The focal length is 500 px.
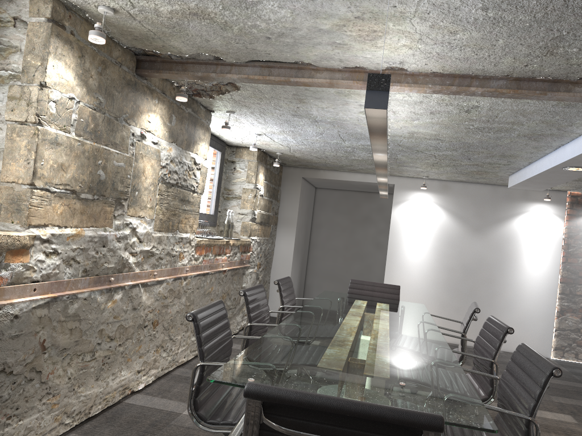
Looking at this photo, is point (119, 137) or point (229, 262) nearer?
point (119, 137)

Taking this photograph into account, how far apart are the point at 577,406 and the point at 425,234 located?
113 inches

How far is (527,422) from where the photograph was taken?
1.83m

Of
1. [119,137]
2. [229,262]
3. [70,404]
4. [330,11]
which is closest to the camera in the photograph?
[330,11]

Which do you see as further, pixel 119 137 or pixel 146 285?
pixel 146 285

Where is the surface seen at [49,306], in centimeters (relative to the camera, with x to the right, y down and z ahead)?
(-117, 43, 244)

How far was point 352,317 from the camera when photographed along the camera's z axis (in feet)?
10.7

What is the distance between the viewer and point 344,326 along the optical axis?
2903mm

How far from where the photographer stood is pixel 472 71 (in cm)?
261

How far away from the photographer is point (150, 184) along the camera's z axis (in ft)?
11.0

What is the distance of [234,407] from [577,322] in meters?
4.94

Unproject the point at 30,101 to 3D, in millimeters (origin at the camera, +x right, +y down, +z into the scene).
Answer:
(-1152, -518, 2234)

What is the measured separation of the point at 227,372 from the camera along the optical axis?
1.73 metres

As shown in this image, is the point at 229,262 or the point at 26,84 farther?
the point at 229,262

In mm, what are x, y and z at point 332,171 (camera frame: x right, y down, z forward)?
(578, -658, 7075)

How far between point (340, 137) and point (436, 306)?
3.15 metres

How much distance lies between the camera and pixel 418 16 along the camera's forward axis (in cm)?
206

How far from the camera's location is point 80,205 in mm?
2611

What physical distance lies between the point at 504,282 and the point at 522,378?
489cm

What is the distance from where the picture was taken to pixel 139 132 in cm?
311

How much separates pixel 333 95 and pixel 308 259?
17.5ft

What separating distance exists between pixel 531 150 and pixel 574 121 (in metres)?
1.03

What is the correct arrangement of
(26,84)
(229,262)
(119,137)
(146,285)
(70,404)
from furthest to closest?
(229,262)
(146,285)
(119,137)
(70,404)
(26,84)
